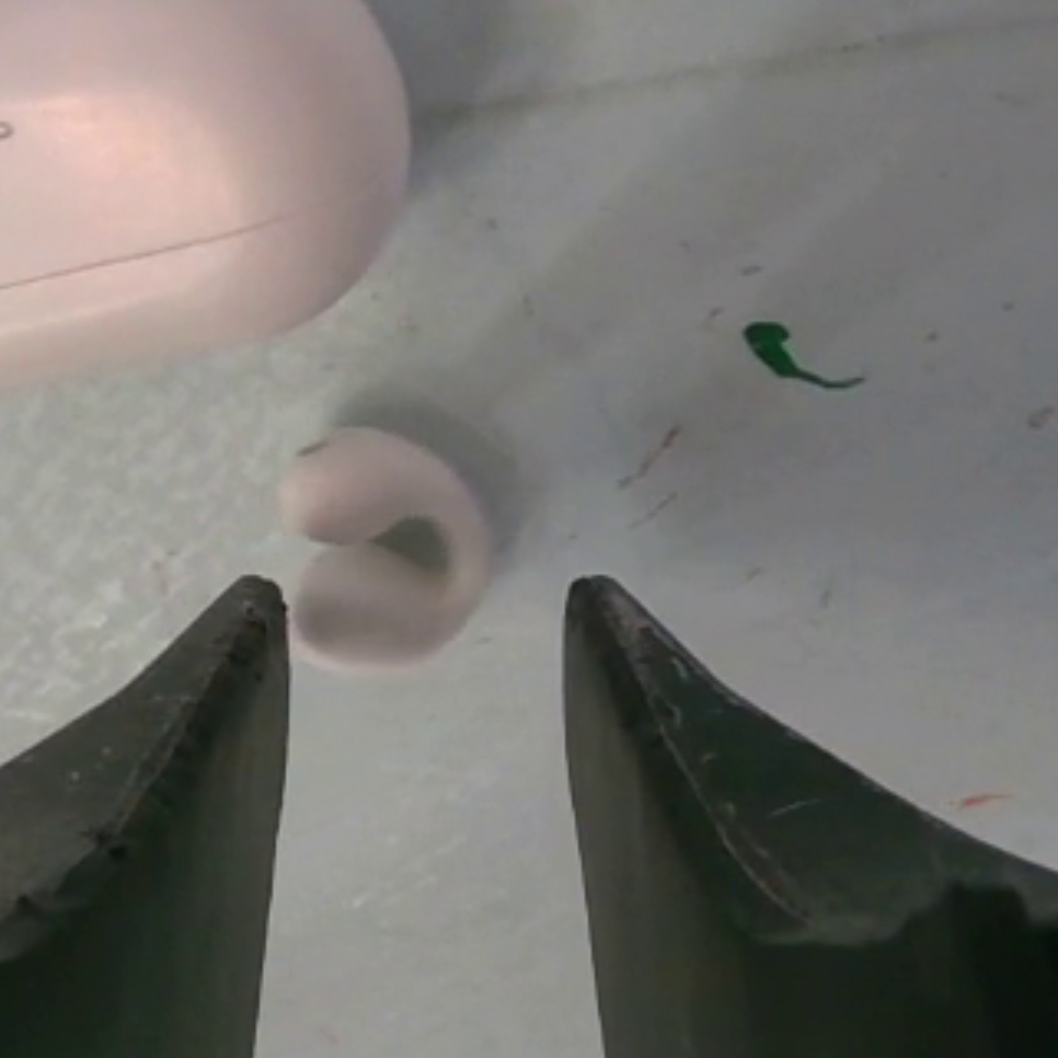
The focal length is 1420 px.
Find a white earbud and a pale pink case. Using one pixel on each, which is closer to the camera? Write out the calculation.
White earbud: at (379, 609), depth ≈ 15.3 cm
Pale pink case: at (70, 149), depth ≈ 11.7 cm
Compare the depths: 11.7 < 15.3
Closer: pale pink case
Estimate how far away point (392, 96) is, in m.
0.12
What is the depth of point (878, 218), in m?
0.13
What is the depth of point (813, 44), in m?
0.12
